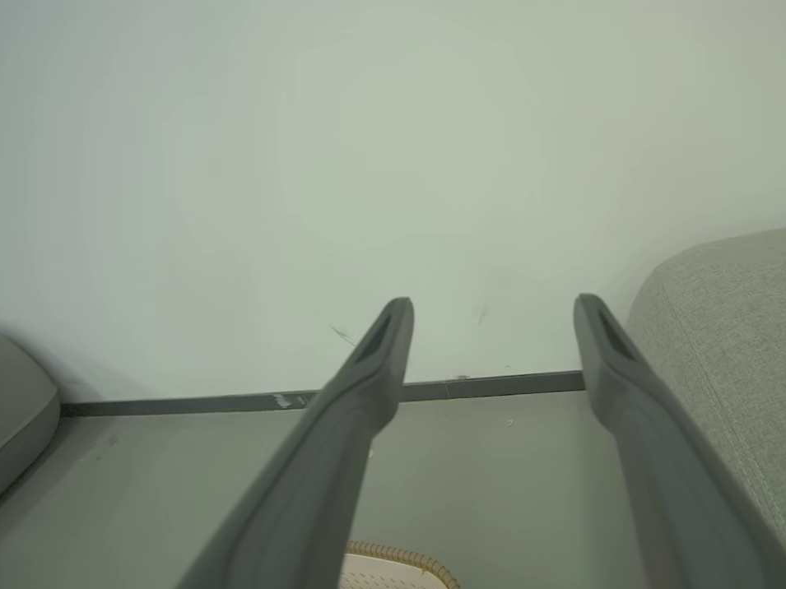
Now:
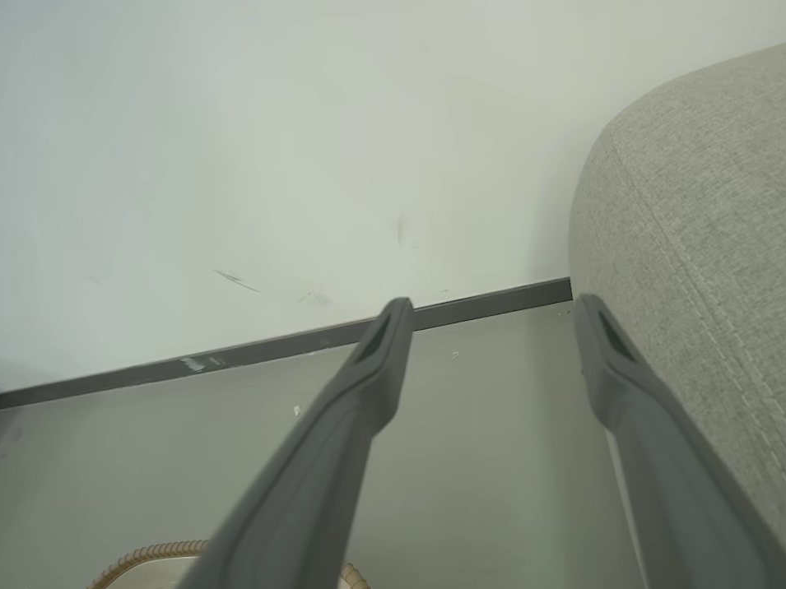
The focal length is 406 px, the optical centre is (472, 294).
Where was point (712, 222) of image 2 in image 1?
[723, 350]
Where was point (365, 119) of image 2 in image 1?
[476, 235]
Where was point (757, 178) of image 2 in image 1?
[751, 328]
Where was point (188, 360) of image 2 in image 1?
[279, 397]
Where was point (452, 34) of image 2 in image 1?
[550, 189]
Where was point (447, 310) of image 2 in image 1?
[506, 383]
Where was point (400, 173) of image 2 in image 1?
[492, 274]
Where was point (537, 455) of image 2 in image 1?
[579, 516]
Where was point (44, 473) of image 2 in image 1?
[136, 478]
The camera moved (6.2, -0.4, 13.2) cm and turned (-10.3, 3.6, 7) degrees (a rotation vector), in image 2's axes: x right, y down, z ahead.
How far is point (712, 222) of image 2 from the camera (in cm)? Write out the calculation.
Match in image 1: (723, 350)
Lens distortion: small
Corrected for the turn = (723, 350) rotated by (10.3, -3.6, -7) degrees = (689, 248)
Shift in y = 248 − 222 = 26 px
Pixels from centre = 248 − 294 = -46 px
Depth = (focal length × move down − pixels from centre × move ahead) ÷ shift = (406 × (-0.4) − (-46) × 13.2) ÷ 26 = (-162.4 − (-607.2)) ÷ 26 = 444.8 ÷ 26 = 17.1 cm
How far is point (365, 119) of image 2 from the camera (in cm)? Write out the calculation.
Match in image 1: (476, 235)
Lens distortion: small
Corrected for the turn = (476, 235) rotated by (10.3, -3.6, -7) degrees = (438, 159)
Shift in x = 438 − 365 = 73 px
Pixels from centre = 438 − 472 = -34 px
Depth = (focal length × move right − pixels from centre × move ahead) ÷ shift = (406 × 6.2 − (-34) × 13.2) ÷ 73 = (2517.2 − (-448.8)) ÷ 73 = 2966 ÷ 73 = 40.6 cm
